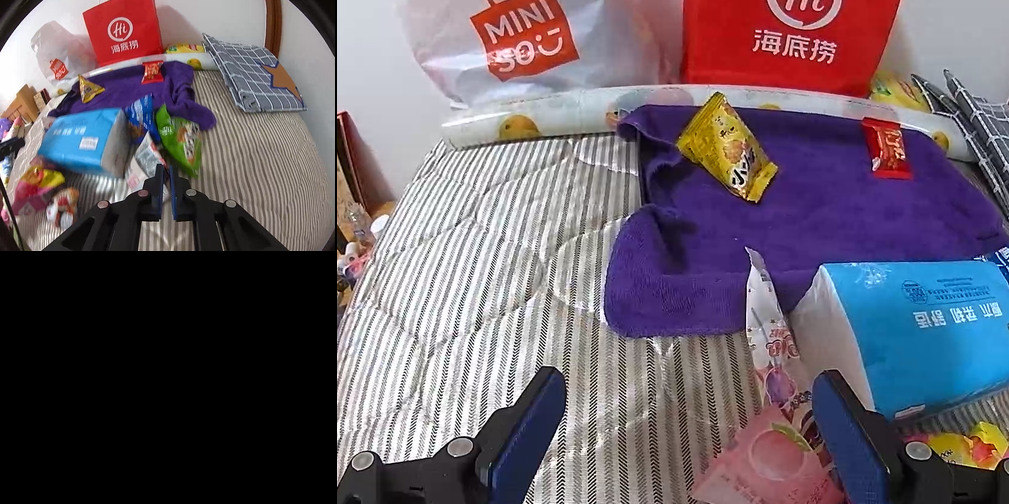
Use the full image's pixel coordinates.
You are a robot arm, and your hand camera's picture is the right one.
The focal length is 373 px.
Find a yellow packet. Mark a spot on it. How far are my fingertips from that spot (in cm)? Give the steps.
Where the fingertips would meet: pixel (688, 371), depth ~ 13.1 cm
Yellow packet: pixel (728, 150), depth ~ 27.5 cm
Forward = object depth - fingertip depth = 27.5 - 13.1 = 14.4 cm
Right of the fingertips ~ 3.0 cm
Down from the fingertips ~ -13.0 cm
Total distance = sqrt(forward**2 + right**2 + down**2) = sqrt(14.4**2 + 3.0**2 + (-13.0)**2) = 19.6 cm
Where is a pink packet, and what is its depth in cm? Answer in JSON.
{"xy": [767, 473], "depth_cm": 13.5}
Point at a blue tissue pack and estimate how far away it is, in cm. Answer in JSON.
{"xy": [930, 328], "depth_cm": 15.5}
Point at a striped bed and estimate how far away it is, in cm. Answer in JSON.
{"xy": [489, 286], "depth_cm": 22.4}
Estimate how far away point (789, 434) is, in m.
0.146
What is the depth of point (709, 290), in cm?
19.3
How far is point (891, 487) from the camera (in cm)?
6.1
